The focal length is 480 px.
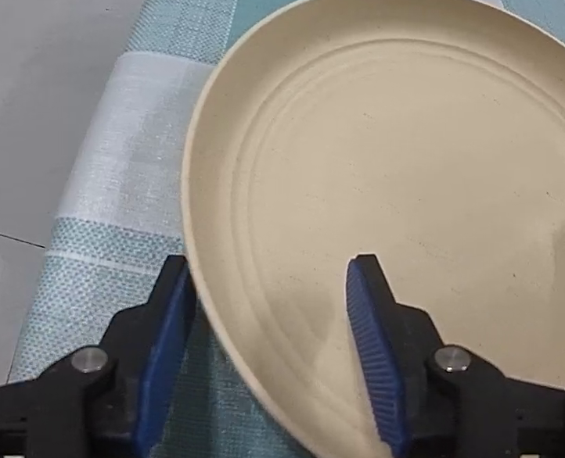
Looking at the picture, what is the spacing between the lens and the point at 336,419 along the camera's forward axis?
0.394 ft

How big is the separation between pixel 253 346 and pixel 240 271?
0.075 feet

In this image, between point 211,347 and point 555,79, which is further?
point 555,79

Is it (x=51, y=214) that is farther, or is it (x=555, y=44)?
(x=51, y=214)

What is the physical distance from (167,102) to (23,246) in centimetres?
53.4

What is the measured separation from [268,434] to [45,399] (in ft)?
0.230

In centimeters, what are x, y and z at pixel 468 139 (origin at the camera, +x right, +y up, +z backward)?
(7.2, 3.3, -17.3)

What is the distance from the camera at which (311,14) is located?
0.166 meters

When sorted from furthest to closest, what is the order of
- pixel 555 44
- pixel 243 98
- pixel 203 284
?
pixel 555 44 > pixel 243 98 > pixel 203 284

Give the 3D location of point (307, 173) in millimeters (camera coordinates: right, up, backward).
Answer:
(8, 18, -156)

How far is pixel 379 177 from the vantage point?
160 millimetres

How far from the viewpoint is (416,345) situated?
8.9 centimetres

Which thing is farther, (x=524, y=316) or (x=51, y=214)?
(x=51, y=214)

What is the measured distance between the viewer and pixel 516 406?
7.5cm

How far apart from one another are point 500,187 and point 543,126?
0.147 feet

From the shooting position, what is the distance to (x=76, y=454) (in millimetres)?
60

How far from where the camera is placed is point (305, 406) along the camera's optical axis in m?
0.119

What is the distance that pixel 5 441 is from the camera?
0.068m

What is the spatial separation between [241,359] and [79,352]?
0.124 ft

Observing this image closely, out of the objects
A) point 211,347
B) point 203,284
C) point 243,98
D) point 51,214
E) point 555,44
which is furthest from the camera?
point 51,214

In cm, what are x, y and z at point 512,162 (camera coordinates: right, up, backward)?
(9.1, 2.3, -17.2)

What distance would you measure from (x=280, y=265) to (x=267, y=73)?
0.221 feet

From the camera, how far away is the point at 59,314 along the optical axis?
0.128 m
